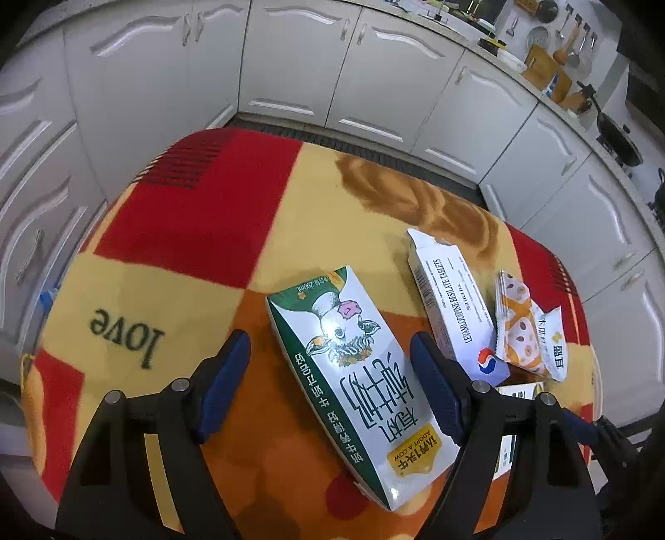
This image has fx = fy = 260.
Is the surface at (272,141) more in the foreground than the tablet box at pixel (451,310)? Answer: no
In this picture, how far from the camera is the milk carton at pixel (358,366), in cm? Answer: 10.6
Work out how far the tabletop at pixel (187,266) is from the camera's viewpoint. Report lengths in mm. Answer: 147
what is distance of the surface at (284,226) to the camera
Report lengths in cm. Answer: 18.1
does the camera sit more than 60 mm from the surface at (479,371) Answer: yes
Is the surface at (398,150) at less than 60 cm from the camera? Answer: no
